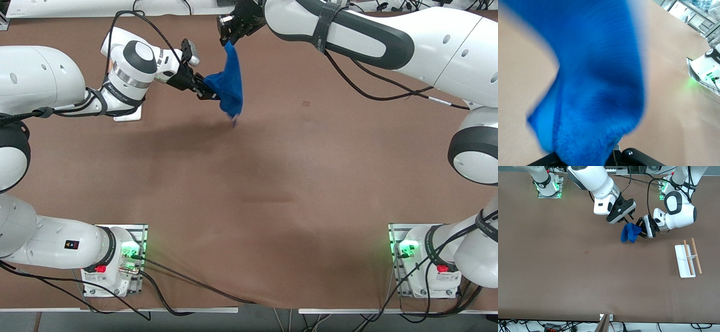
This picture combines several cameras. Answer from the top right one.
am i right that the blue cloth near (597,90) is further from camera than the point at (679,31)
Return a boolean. false
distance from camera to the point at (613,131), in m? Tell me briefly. The depth of the point at (613,131) is 0.117 m.
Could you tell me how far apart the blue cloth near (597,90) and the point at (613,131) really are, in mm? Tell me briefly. The distance separating the blue cloth near (597,90) and the point at (613,131) is roughly 41 mm.
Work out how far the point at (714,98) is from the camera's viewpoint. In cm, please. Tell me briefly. The camera is separated from the point at (714,98) by 71.6 cm.
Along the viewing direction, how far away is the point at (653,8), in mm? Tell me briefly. The camera is separated from the point at (653,8) by 1169 mm.
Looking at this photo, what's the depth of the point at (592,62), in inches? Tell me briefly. From the viewpoint of this photo, the point at (592,62) is 5.6 in away.
